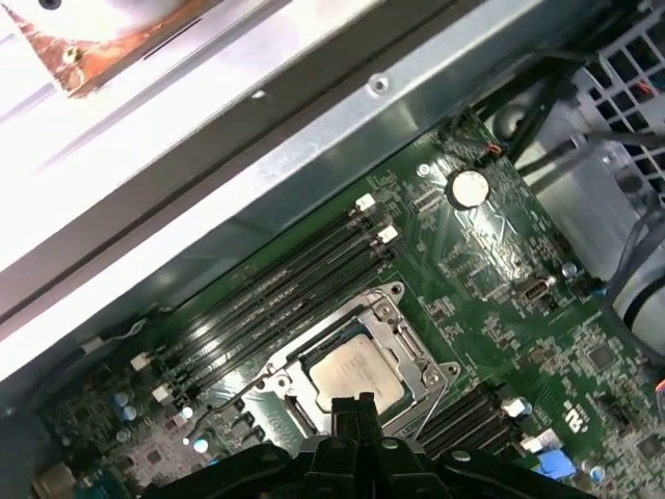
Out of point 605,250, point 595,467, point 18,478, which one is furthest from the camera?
point 605,250

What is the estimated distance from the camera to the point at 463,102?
0.732 feet

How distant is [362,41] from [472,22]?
0.077 ft

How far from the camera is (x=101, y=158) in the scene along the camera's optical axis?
259 mm

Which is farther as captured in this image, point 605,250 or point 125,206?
point 605,250

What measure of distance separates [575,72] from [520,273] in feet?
0.400

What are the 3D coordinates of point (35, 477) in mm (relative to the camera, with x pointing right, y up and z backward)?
(-150, -114, -208)

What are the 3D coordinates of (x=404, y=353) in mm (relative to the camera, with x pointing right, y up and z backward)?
(41, -55, -226)

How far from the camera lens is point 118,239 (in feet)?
0.282

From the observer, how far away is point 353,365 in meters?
0.226

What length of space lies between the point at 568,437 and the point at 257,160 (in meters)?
0.245

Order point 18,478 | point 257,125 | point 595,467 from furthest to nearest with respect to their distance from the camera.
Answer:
point 595,467, point 18,478, point 257,125

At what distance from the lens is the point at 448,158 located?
23.5 centimetres

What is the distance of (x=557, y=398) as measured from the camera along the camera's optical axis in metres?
0.233

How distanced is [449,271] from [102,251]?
0.188 meters

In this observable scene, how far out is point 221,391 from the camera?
0.234m

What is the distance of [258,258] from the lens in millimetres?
233

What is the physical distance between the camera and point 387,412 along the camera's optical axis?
0.230 metres

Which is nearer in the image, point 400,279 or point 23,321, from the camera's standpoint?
point 23,321

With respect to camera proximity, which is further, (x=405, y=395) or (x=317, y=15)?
(x=317, y=15)

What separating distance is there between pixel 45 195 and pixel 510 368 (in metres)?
0.303

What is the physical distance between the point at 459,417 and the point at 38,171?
296 millimetres

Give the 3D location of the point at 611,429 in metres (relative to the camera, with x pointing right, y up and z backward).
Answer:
(0.161, -0.101, -0.233)
